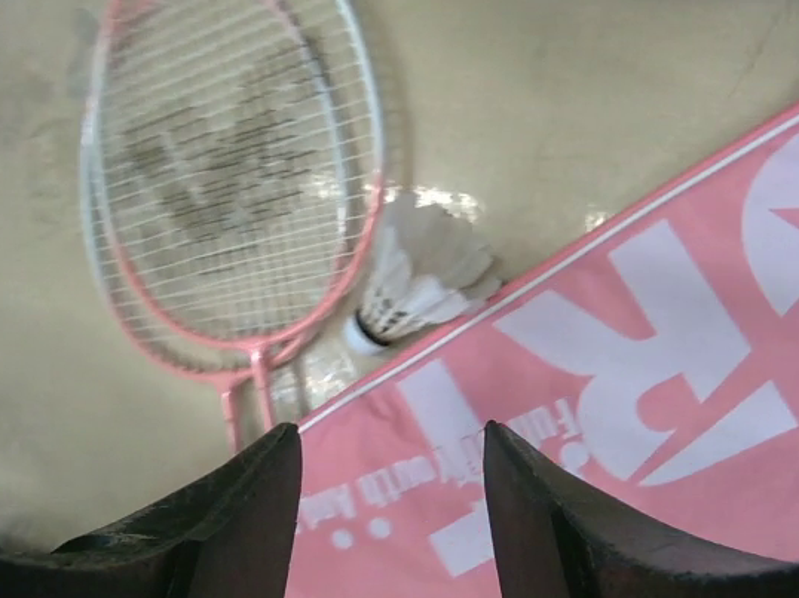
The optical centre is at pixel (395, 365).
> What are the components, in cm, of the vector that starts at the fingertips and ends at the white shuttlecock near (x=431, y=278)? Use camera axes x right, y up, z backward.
(1.7, 5.5, -10.0)
